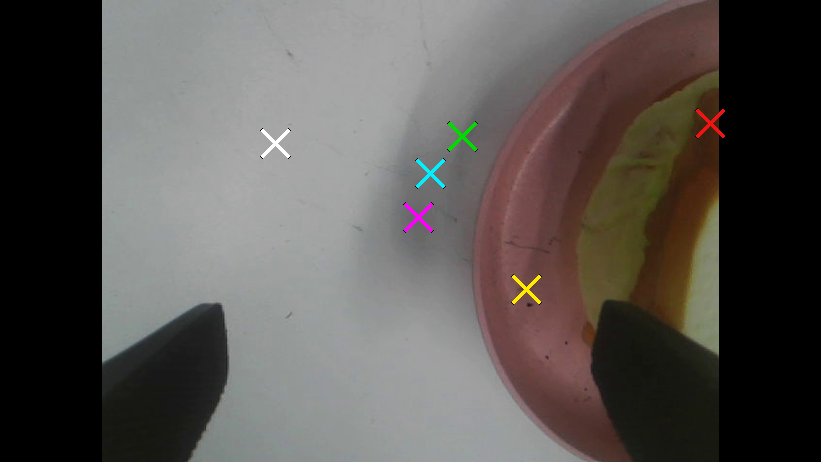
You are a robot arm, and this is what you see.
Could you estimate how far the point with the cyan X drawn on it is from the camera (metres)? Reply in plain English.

Estimated at 0.220 metres.

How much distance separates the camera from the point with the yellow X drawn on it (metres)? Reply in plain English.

The point with the yellow X drawn on it sits about 0.229 metres away.

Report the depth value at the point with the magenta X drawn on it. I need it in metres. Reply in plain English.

Depth: 0.223 metres.

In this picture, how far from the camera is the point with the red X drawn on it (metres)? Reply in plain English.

Approximately 0.179 metres.

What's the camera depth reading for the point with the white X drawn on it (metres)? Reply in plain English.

Approximately 0.215 metres.

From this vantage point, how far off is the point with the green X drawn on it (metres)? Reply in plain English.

Close to 0.217 metres.

